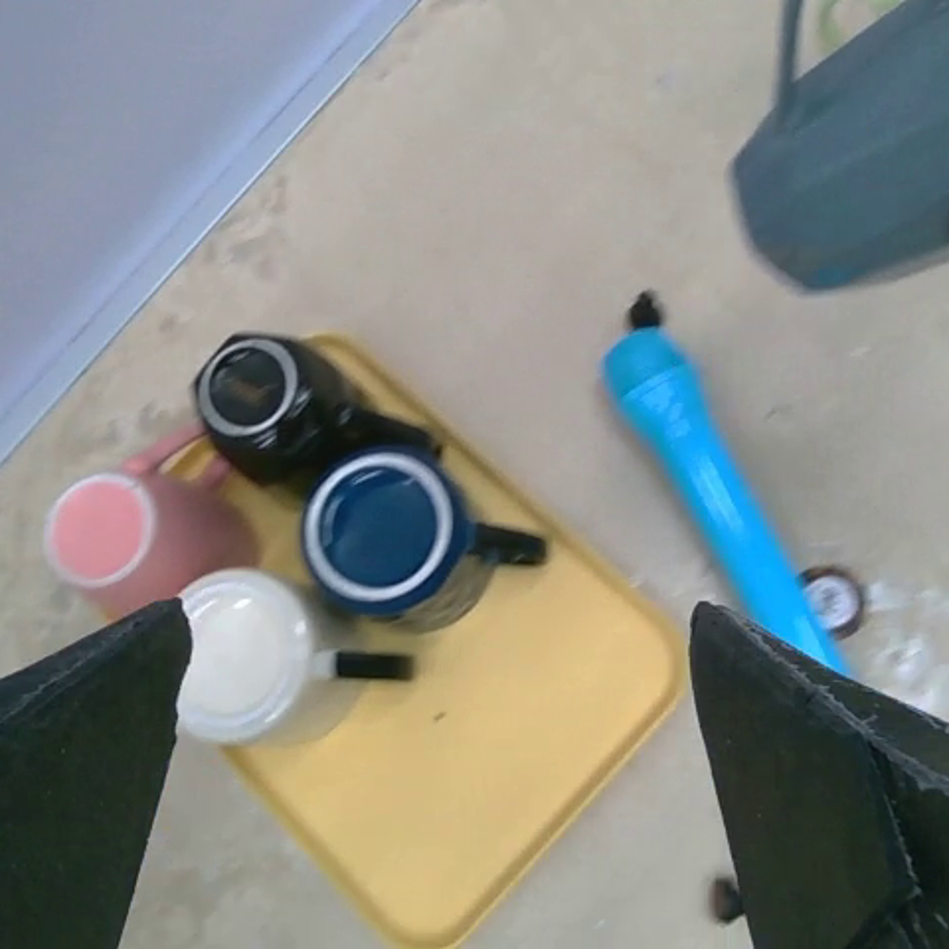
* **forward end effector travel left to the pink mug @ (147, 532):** 6.7 in
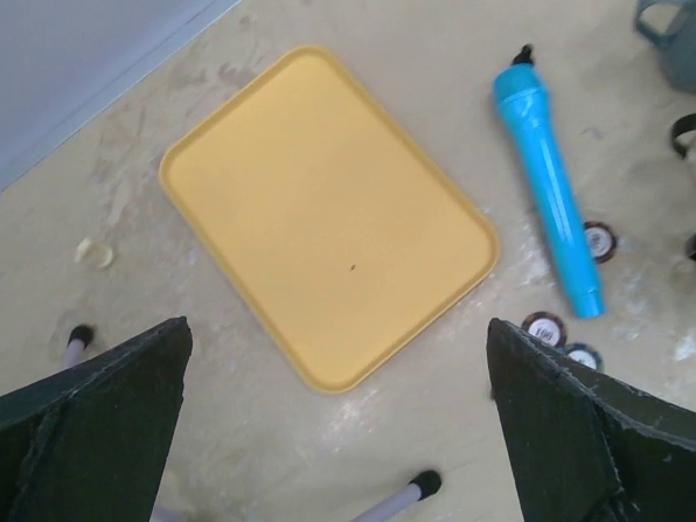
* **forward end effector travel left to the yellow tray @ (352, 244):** 9.5 in
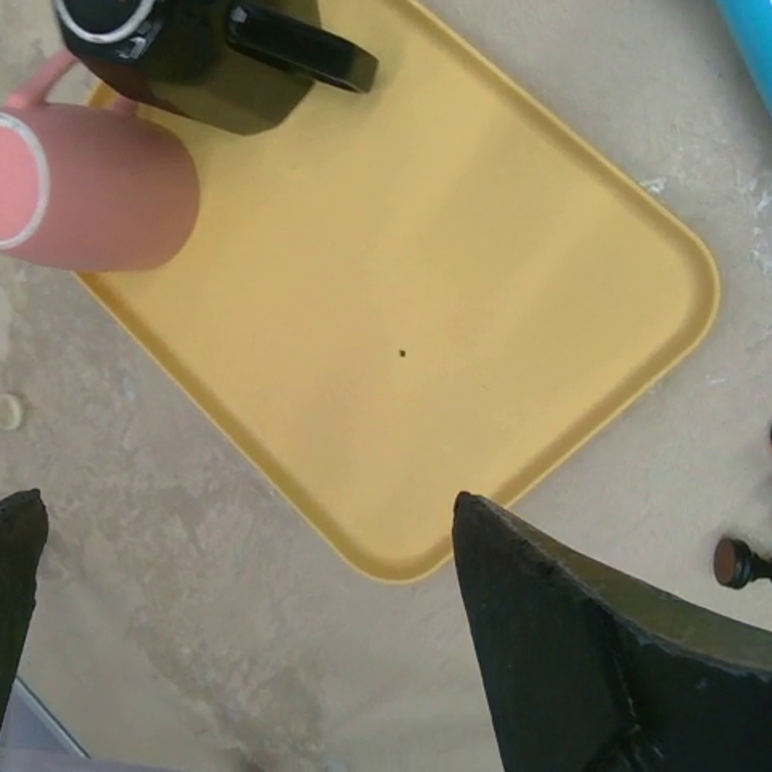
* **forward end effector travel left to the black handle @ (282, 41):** 7.9 in
